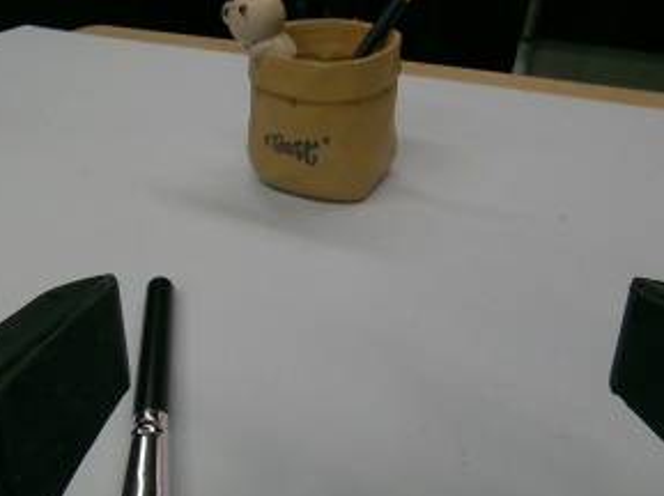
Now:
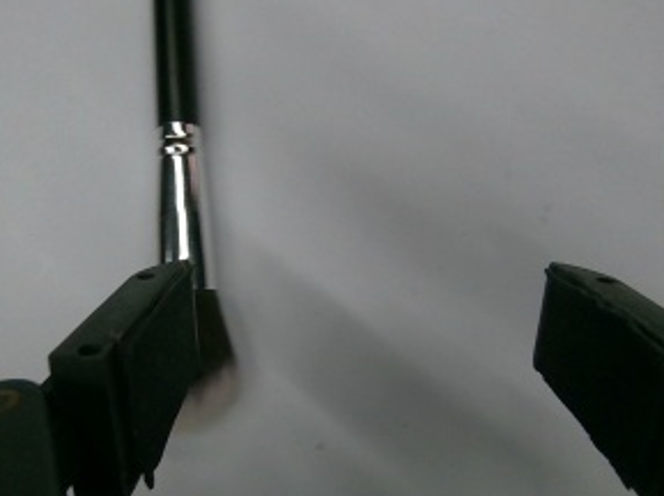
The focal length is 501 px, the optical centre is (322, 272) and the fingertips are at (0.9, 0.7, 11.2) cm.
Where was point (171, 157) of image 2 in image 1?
[141, 436]
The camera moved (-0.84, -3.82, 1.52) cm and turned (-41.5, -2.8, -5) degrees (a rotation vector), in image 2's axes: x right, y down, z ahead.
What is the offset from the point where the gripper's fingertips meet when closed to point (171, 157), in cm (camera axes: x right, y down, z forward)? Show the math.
In image 1: (141, 436)
Lens distortion: small
Corrected for the turn = (141, 436) rotated by (41.5, 2.8, 5) degrees = (164, 40)
Parallax in y = 40 − 157 = -117 px
Pixels from centre = 40 − 272 = -232 px
Depth = (focal length × move down − pixels from centre × move ahead) / parallax = (501 × (-3.82) − (-232) × 1.52) / (-117) = (-1913.82 − (-352.64)) / (-117) = -1561.18 / (-117) = 13.3 cm
Right of the camera = (x − centre x) × depth / focal length = (171 − 322) × 13.3 / 501 = -4.0 cm
Down from the camera = (y − centre y) × depth / focal length = (157 − 272) × 13.3 / 501 = -3.1 cm
Offset = (right, down, depth) − fingertips = (-4.0, -3.1, 13.3) − (0.9, 0.7, 11.2) = (-4.9, -3.8, 2.1) cm
Is that point where the fingertips would close? no
